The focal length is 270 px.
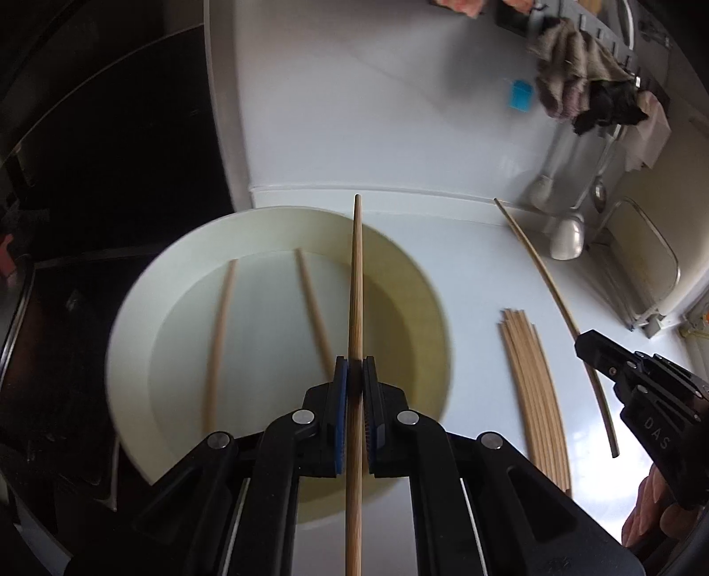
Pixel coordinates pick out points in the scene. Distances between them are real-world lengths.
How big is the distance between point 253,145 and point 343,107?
0.441ft

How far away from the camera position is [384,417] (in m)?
0.08

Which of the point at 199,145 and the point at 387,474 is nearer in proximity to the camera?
the point at 387,474

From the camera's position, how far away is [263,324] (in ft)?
0.82

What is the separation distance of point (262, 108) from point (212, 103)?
0.10 meters

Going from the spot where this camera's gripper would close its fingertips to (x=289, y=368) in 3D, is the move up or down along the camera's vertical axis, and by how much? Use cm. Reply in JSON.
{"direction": "down", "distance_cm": 2.8}

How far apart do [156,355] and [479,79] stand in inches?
19.83

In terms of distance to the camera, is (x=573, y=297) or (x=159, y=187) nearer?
(x=159, y=187)

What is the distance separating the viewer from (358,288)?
0.15m

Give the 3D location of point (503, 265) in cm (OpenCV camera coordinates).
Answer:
(22.6, -4.7, 36.8)

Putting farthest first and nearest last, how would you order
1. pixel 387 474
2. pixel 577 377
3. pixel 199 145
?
pixel 577 377, pixel 199 145, pixel 387 474

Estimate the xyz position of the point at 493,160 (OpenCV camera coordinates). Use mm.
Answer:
(217, -211, 348)

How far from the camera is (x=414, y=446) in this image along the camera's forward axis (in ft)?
0.22

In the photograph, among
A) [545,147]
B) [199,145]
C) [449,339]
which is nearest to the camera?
[449,339]

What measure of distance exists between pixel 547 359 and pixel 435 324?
19.6cm

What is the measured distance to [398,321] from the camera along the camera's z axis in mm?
264

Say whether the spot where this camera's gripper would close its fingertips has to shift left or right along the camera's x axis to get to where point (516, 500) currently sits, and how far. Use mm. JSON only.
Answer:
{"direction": "right", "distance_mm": 37}

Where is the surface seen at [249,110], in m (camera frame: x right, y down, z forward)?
(-0.138, -0.243, 0.278)

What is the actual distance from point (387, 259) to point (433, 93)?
240 millimetres

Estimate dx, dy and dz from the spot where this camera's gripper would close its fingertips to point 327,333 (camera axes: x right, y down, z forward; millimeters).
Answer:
(-25, 0, 119)

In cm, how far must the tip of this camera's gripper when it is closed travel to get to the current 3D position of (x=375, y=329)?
12.8

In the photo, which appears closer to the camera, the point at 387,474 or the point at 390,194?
the point at 387,474

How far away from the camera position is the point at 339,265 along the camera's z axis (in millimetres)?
303

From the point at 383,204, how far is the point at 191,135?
0.29 meters

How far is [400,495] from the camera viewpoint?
0.18 meters

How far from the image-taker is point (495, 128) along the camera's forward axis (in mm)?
304

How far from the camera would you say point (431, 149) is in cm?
34.0
